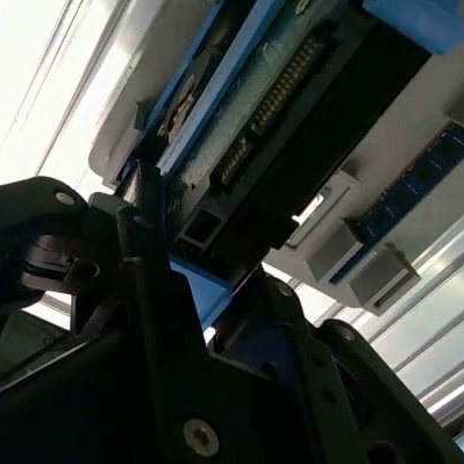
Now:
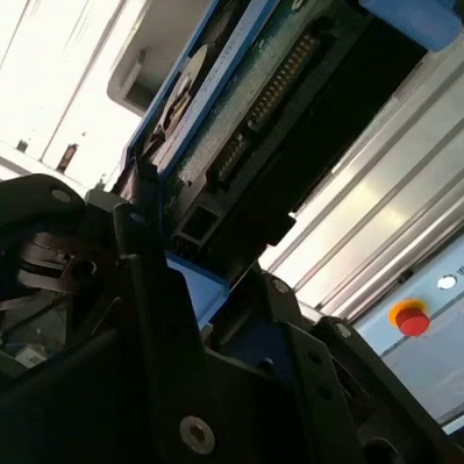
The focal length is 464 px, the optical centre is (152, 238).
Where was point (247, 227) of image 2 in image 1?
moved
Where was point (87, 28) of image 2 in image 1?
[60, 67]
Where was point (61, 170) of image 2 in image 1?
hidden
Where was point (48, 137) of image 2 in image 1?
hidden
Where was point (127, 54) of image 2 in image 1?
[121, 106]
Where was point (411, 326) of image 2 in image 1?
out of view
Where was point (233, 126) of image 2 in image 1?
moved
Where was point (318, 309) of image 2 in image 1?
hidden
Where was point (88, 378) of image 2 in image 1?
on the gripper
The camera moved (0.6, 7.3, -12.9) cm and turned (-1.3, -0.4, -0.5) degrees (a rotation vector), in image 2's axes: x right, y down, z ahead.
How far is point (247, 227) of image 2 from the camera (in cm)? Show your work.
Match in image 1: it moved, so can't triangulate
Estimated depth ~ 12.1 cm
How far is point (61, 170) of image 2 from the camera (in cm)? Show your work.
Match in image 1: hidden, so can't triangulate
Estimated depth ~ 43.8 cm
